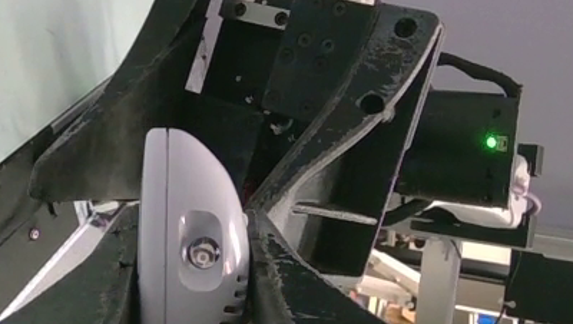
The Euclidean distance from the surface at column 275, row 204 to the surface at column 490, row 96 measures 17.0 centimetres.
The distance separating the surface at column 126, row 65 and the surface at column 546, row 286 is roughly 94.8 centimetres.
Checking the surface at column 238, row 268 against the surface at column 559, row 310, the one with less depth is the surface at column 238, row 268.
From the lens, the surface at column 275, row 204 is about 18.2 centimetres away.
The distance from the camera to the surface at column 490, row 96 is 31.2 centimetres.
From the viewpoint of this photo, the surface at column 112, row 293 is 8.8 centimetres away.
